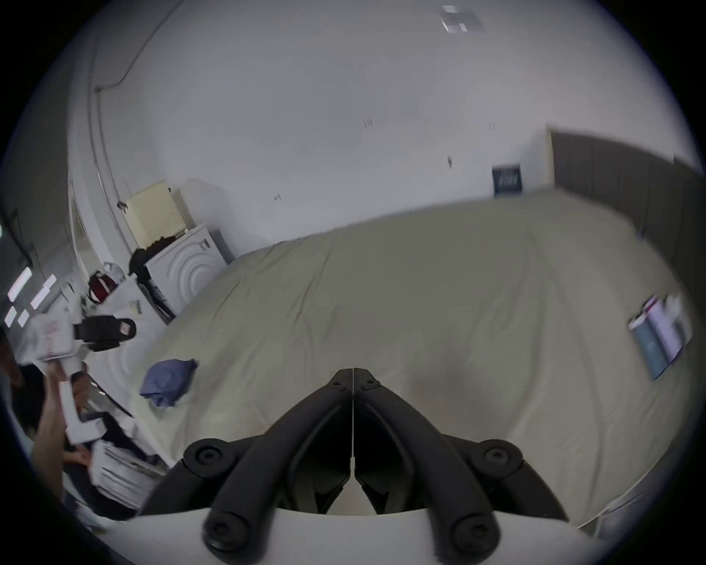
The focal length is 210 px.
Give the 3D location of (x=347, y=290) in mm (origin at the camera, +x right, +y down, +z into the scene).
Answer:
(-15, 19, 547)

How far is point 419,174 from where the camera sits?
92.0 cm

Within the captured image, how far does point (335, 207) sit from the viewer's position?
1.117 meters

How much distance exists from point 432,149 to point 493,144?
1.072 ft

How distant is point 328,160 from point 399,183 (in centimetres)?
38.8

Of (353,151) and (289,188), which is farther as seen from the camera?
(289,188)

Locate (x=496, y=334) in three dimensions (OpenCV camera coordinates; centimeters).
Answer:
(24.4, 8.9, 29.5)

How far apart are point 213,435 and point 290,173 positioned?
3.932ft

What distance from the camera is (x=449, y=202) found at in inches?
37.97

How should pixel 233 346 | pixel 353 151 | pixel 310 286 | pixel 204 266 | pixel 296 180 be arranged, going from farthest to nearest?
pixel 204 266 > pixel 296 180 > pixel 353 151 > pixel 310 286 > pixel 233 346

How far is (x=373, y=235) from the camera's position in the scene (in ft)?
2.642

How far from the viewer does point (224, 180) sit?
112.7 centimetres

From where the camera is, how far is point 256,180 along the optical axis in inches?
43.15

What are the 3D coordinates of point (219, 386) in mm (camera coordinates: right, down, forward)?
(-316, 245, 388)

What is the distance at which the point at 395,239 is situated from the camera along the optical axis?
0.704m

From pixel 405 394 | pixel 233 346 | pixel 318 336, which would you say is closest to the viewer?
pixel 405 394

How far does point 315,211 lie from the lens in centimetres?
115.6

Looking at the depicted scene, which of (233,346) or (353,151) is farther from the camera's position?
(353,151)

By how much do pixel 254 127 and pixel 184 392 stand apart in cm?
129.9

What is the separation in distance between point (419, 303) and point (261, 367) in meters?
0.371

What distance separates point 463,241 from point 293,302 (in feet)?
1.731

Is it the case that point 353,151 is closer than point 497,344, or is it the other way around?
point 497,344

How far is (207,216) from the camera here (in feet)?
4.342
